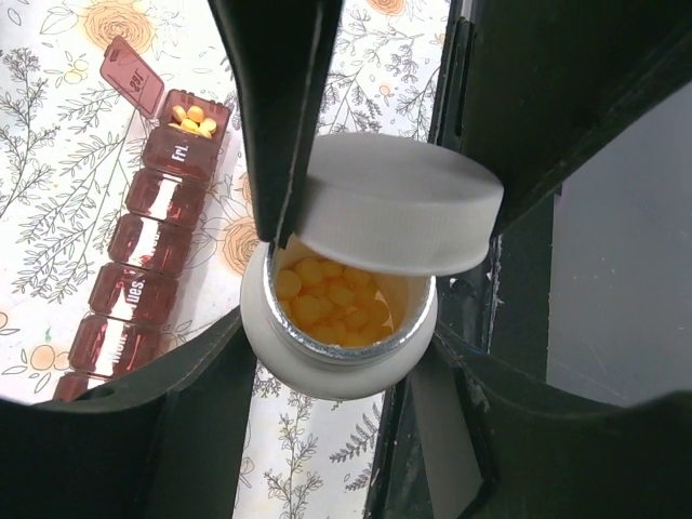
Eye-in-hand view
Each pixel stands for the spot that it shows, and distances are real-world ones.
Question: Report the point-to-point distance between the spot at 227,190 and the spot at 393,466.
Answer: 207 millimeters

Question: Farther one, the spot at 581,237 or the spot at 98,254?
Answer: The spot at 581,237

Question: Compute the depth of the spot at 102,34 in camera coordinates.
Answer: 273 millimeters

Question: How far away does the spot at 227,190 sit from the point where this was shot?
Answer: 276 millimeters

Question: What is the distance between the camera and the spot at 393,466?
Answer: 270 millimeters

